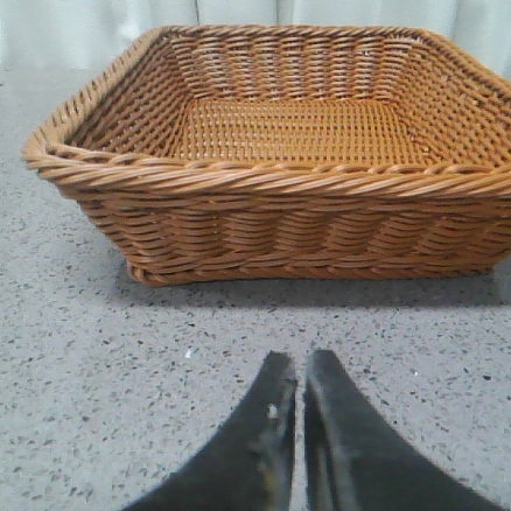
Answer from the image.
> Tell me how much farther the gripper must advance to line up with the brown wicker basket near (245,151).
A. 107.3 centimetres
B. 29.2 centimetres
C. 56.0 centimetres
B
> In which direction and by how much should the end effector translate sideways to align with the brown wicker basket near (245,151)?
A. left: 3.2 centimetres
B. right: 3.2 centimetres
A
